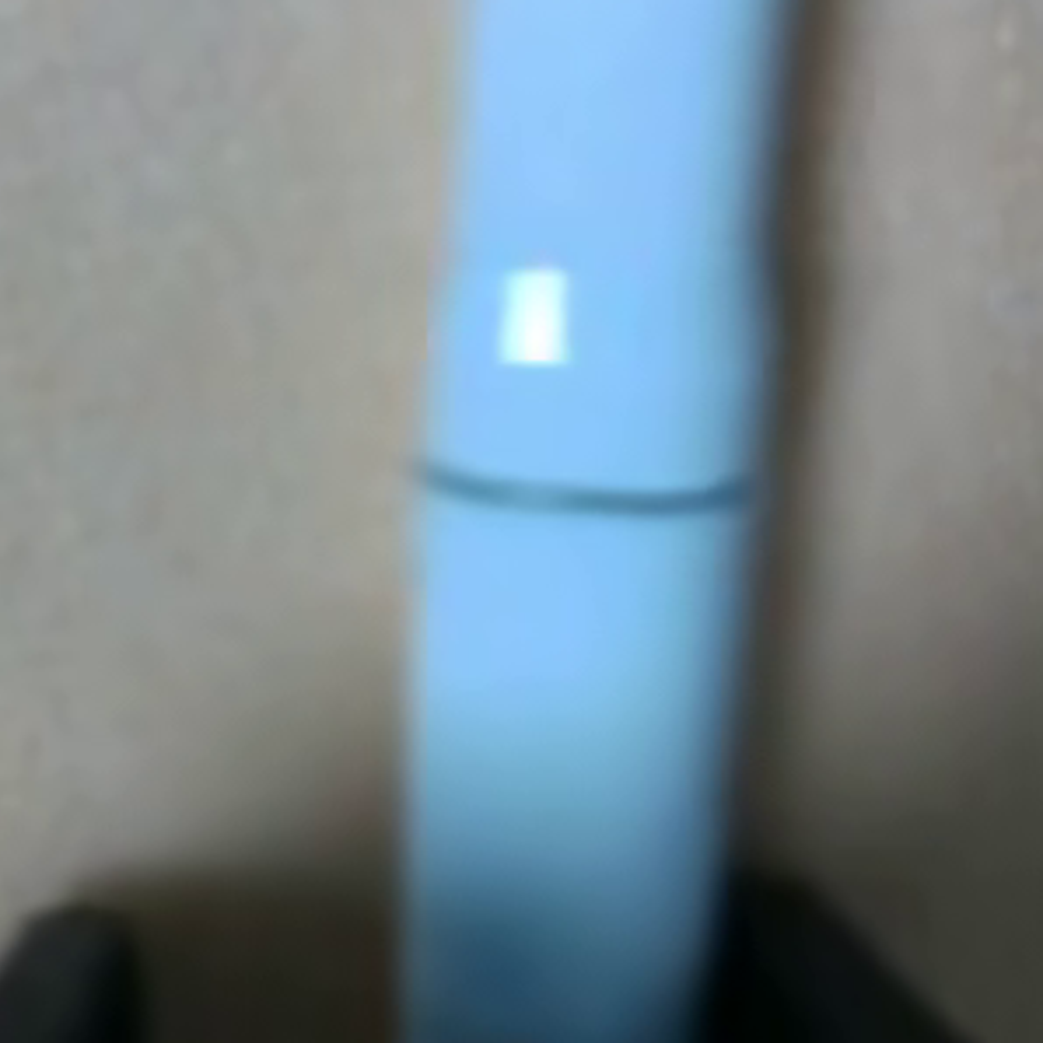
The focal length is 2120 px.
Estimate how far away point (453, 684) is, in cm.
10.6
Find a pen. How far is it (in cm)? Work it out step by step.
Location: (596, 530)
Endpoints: (410, 511), (755, 541)
Size in pixels = √((755 - 410)² + (541 - 511)²) = 346 px
Physical size ≈ 1.7 cm
Depth = focal length × physical size / size in pixels = 2120 × 1.7 / 346 = 10.4 cm
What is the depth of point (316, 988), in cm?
12.7
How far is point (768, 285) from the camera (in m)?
0.10
